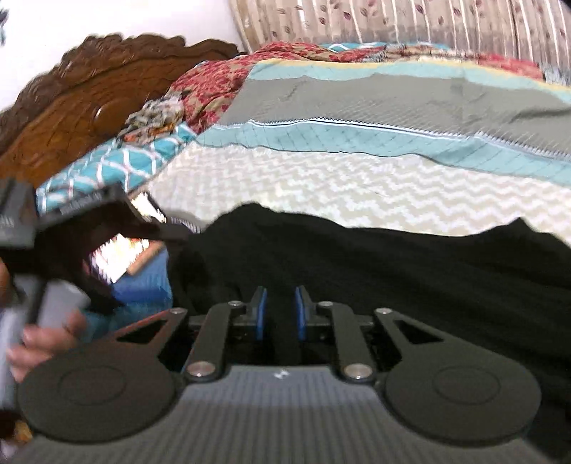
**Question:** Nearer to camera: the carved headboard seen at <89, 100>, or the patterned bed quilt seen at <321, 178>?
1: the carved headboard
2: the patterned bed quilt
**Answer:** 2

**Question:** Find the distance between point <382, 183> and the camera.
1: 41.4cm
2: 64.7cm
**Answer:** 1

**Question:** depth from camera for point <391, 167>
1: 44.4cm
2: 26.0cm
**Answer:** 1

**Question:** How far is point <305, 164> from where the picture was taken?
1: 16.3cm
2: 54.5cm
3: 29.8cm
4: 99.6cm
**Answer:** 2

